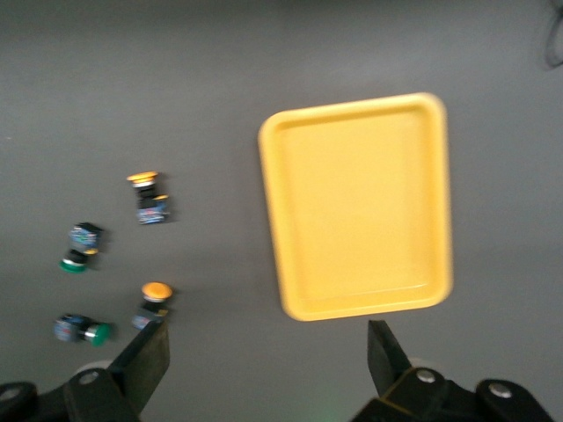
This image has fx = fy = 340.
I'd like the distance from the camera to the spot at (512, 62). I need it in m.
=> approx. 0.495 metres
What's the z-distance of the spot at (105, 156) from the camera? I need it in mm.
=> approx. 539 millimetres
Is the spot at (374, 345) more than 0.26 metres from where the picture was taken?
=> no
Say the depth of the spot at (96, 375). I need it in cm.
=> approx. 11.0 centimetres
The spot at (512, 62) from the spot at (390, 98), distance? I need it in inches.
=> approx. 7.5 inches
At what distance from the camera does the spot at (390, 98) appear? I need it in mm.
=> approx. 488 millimetres
